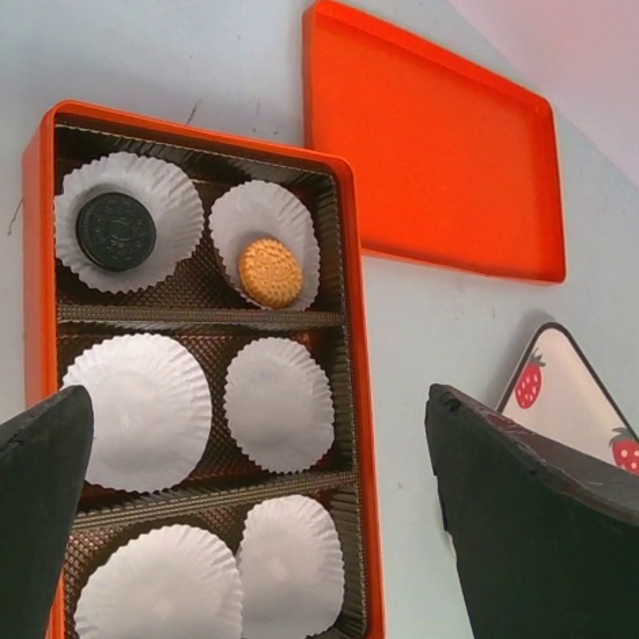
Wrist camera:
### Will the fingertips go beyond the dark cookie at x=114, y=220 if the gripper is pushed forward 9 centimeters? Answer yes or no.
No

### What's the sideways direction that gets the gripper clear of the dark cookie at x=114, y=220?
Right

### How should the gripper move laterally to line up with the orange box at x=75, y=114: to the right or to the left?
Left

### Quick check: if the gripper pushes 9 centimeters straight ahead, do the fingertips go beyond the orange box at x=75, y=114? Answer yes or no.
No

### Which vertical direction in the frame gets the orange box at x=75, y=114 over to the dark cookie at x=114, y=220?
Down

